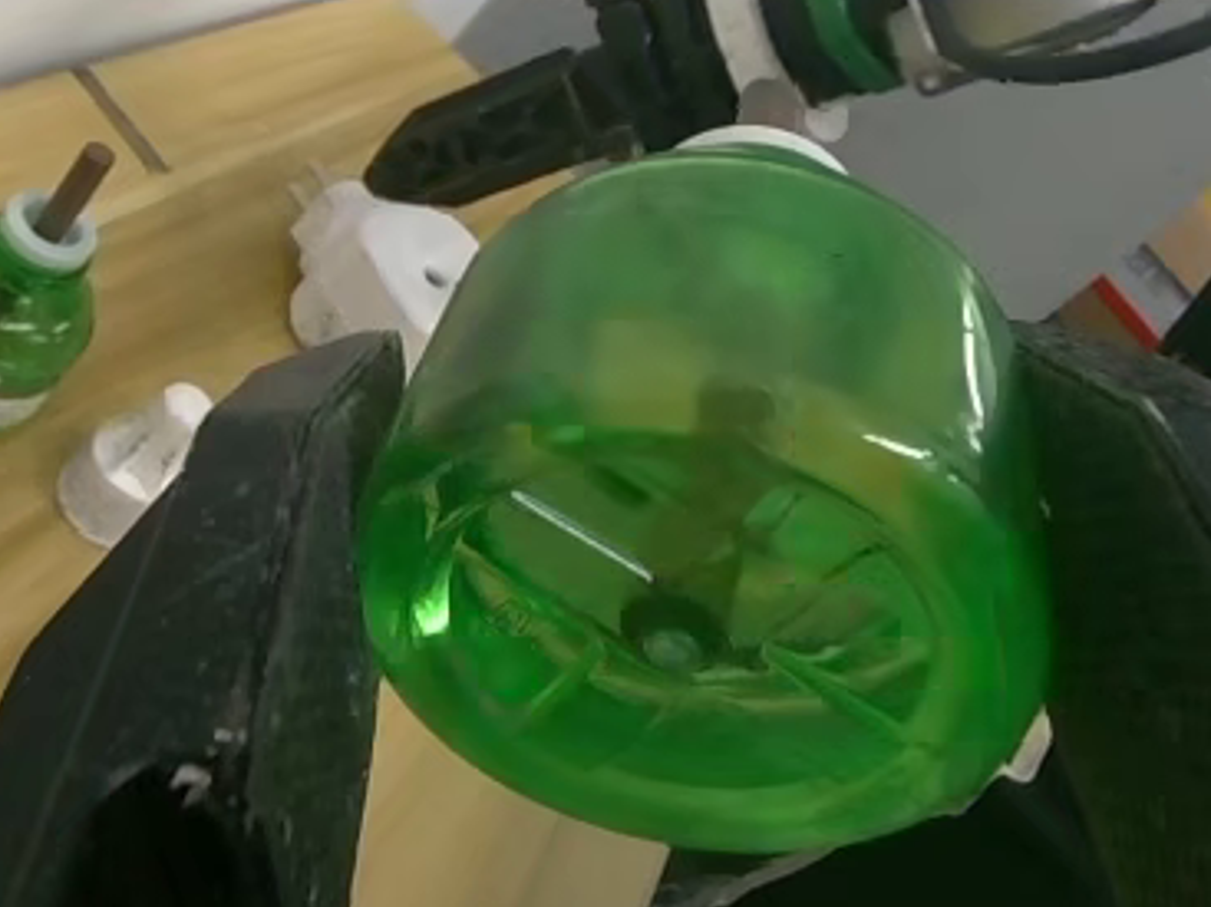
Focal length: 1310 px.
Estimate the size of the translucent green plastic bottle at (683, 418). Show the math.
True size ≈ 4.9 cm
Edge pixels: (651, 159), (738, 850)
Size in the image = sqrt((738 - 651)^2 + (850 - 159)^2) = 696 px
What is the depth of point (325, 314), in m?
0.397
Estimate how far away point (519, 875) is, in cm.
31.8
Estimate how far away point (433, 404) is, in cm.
8.5
